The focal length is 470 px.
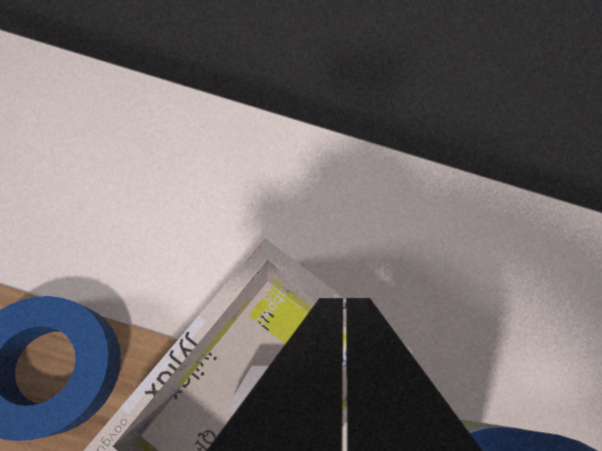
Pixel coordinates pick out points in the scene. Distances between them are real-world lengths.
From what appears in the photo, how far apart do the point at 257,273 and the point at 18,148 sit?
15.5 centimetres

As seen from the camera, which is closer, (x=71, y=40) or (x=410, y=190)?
(x=410, y=190)

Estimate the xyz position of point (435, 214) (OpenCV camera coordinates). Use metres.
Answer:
(0.076, -0.006, 0.263)

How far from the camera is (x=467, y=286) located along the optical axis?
25.1 centimetres

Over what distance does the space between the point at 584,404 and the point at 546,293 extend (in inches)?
2.30

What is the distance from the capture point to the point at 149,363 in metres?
0.23

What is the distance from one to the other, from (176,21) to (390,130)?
255 mm

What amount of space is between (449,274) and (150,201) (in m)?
0.16

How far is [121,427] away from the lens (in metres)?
0.18

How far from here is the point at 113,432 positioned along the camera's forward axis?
17.7cm

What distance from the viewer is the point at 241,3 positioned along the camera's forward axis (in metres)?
0.44

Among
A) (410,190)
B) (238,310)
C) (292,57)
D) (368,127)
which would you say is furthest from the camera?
(368,127)

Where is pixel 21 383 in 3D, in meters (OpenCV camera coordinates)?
(-0.125, 0.071, 0.222)

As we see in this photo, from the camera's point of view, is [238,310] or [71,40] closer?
[238,310]

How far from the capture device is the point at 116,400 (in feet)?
0.73

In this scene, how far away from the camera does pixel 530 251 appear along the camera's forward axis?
0.26m

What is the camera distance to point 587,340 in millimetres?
245

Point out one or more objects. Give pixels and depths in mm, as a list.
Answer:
- tray (219, 358): 228 mm
